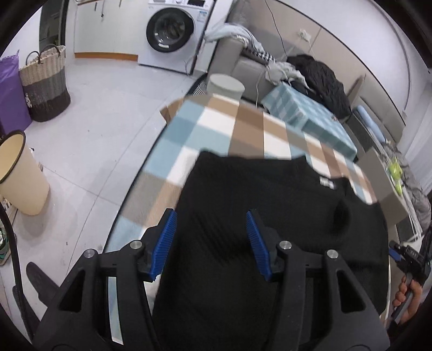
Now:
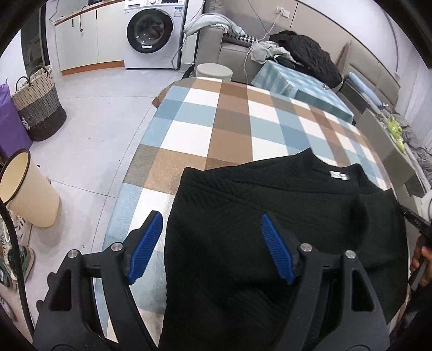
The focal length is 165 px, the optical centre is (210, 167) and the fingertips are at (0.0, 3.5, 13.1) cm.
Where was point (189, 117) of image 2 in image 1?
[202, 144]
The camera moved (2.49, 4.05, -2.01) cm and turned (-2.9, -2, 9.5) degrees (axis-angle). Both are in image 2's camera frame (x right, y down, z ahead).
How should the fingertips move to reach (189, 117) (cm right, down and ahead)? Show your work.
Match in image 1: (202, 144)
Lens distortion: too large to triangulate
Depth by eye ≈ 27.6 cm
Right of the camera ≈ -3.6 cm
Down from the camera ≈ -8.8 cm
Offset = (right, down, depth) − fingertips = (-3.6, -8.8, 27.6) − (0.0, 3.5, 13.1) = (-3.6, -12.3, 14.5) cm
Between the fingers? no
